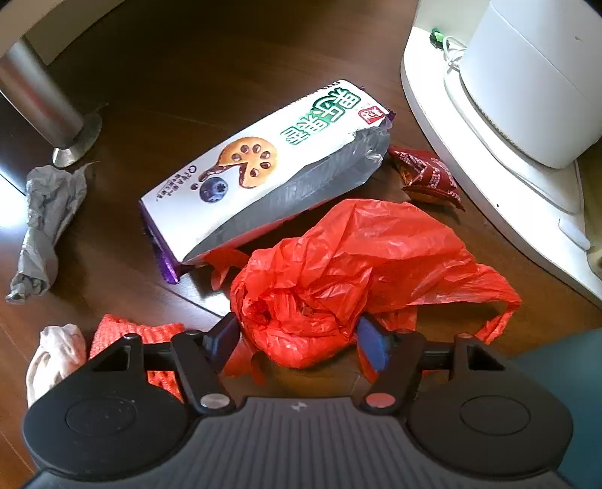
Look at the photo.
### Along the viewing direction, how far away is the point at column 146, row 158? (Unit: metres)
0.211 metres

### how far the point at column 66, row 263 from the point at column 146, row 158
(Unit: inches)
4.7 inches

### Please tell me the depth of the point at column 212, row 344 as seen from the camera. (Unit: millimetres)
100 millimetres

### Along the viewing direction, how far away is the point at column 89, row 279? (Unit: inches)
7.0 inches

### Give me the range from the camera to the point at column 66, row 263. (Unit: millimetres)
180 millimetres

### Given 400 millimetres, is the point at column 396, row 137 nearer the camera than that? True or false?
true

